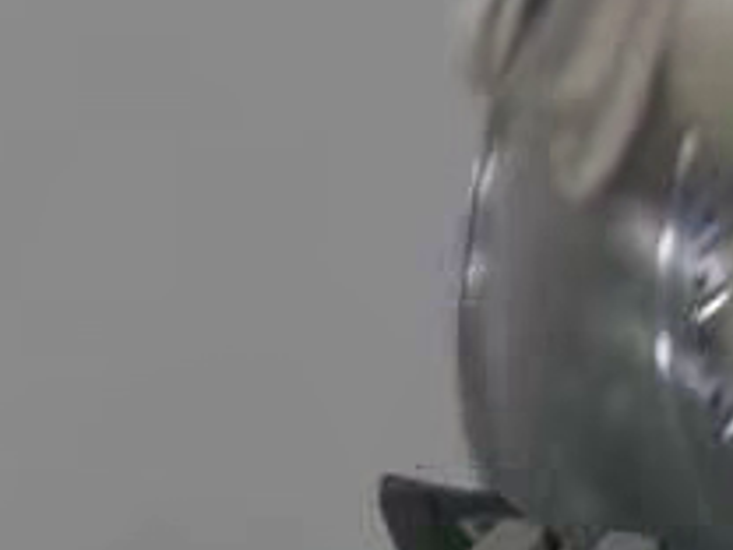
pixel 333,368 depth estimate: 0.62m
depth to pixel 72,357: 0.59m
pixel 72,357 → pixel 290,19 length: 0.21m
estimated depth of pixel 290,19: 0.58m
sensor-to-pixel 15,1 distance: 0.55m
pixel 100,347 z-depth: 0.60m
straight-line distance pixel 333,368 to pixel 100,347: 0.12m
